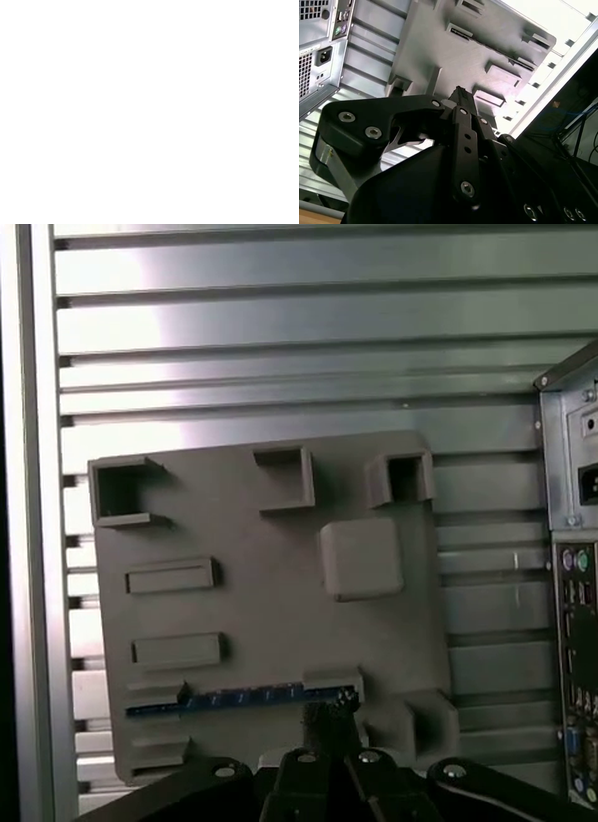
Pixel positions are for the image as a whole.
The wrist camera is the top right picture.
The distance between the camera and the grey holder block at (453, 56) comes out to 29.1 centimetres.
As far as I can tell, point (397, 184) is 6.4 centimetres from the camera.
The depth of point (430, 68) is 30.4 centimetres.
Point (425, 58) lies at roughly 29.6 centimetres from the camera.
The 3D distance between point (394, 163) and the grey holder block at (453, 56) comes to 28.8 centimetres.
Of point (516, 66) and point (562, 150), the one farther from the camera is point (562, 150).
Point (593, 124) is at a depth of 120.9 centimetres.
